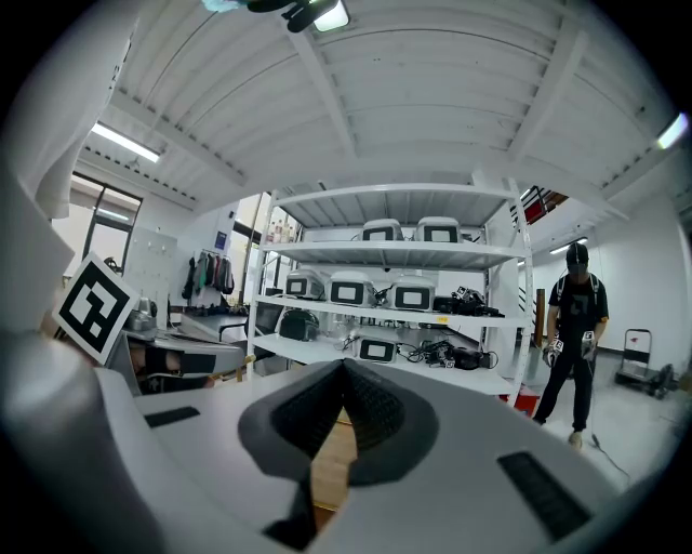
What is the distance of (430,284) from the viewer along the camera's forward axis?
1025mm

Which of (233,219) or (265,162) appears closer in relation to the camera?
(265,162)

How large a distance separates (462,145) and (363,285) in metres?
1.98

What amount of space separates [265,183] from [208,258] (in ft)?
7.38

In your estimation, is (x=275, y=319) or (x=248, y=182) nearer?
(x=275, y=319)

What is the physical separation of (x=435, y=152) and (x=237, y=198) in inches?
124.19

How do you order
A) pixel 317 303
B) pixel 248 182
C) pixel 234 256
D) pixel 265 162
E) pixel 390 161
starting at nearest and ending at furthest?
pixel 317 303 < pixel 390 161 < pixel 265 162 < pixel 248 182 < pixel 234 256

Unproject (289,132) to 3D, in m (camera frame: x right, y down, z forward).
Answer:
(-0.645, -1.703, 1.447)

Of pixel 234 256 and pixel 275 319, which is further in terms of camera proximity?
pixel 234 256

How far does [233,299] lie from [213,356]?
17.677 feet

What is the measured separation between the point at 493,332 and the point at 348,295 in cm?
126.5

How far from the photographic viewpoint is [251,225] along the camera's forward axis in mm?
4860

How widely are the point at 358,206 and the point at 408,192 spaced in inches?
17.78

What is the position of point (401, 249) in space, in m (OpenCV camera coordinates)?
(0.336, -0.186, 0.937)

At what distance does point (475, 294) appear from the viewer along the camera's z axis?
0.95 metres

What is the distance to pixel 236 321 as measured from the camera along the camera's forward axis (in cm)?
301.2

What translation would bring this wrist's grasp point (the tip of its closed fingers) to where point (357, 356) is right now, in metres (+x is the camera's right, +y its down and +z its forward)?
(0.092, 0.485, 0.988)

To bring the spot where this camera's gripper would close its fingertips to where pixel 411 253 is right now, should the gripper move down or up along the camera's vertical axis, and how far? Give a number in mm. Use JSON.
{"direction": "up", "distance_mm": 240}

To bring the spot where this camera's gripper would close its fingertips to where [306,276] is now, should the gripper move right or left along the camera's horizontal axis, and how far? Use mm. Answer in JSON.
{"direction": "left", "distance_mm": 315}

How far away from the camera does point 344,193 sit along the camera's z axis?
1.09 meters

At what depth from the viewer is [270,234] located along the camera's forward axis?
128.3cm

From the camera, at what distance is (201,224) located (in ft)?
10.05

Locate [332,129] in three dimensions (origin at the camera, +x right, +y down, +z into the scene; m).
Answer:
(-0.140, -1.651, 1.407)

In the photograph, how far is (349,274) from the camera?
111.3cm

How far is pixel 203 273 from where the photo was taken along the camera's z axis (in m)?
2.88

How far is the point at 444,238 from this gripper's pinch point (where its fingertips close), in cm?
111.9

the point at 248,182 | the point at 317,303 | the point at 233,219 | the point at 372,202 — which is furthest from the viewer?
the point at 233,219
